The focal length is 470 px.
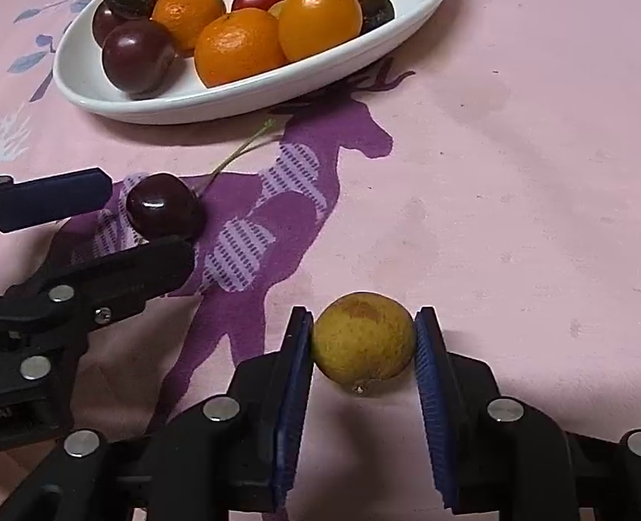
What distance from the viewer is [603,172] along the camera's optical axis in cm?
15.2

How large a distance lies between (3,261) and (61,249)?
0.045 meters

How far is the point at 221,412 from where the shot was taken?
0.081 m

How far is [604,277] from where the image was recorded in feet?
0.435

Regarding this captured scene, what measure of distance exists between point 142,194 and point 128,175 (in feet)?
0.156

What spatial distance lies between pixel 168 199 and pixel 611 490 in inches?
6.47

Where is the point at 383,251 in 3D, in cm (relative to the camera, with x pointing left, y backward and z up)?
(-2.2, -16.0, 0.3)

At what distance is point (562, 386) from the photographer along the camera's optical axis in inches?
4.74

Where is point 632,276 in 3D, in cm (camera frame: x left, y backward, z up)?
(-10.2, -13.0, -0.8)

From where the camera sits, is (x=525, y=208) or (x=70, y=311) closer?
(x=70, y=311)

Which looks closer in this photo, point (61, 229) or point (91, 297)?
point (91, 297)

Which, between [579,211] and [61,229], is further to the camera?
[61,229]

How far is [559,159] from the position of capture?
0.523ft

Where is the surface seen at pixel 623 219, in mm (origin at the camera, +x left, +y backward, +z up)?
(-107, -140, 12)

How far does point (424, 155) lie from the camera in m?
0.175

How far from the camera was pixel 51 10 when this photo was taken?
387 millimetres

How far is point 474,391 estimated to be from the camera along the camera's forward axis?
86 millimetres

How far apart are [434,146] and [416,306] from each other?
6.8 centimetres

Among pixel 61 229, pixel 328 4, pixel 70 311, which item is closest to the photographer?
pixel 70 311

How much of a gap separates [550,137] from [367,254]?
0.088 meters

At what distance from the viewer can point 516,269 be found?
0.143m

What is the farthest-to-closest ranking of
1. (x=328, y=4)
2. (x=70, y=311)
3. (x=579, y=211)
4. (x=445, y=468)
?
(x=328, y=4) > (x=579, y=211) > (x=70, y=311) > (x=445, y=468)

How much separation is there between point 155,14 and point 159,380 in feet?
0.662
